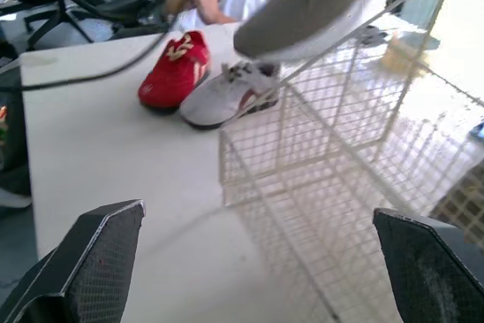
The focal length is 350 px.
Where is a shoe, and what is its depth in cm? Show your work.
Pixel: (216, 101)
Opposite edges: (218, 75), (242, 108)
Size in the image = √((242 − 218)² + (108 − 75)²) = 41 px
Actual size ≈ 5.8 cm
Distance = focal length × actual size / size in the image = 350 × 5.8 / 41 = 49.5 cm
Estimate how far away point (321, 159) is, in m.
0.443
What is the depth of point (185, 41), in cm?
52.9
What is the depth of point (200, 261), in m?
0.351
